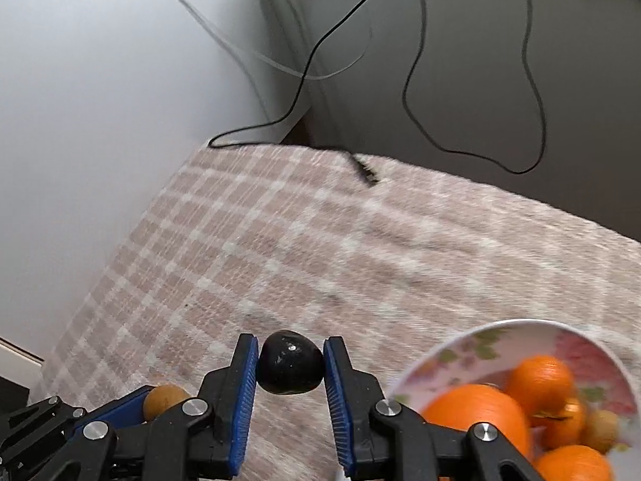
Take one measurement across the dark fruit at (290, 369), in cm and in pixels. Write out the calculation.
Real size ≈ 2.4 cm
Edges: (290, 330), (290, 395)
Size in pixels = 395 − 330 = 65 px
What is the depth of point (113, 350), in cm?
26.3
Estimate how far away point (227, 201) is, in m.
0.317
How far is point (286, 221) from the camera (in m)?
0.276
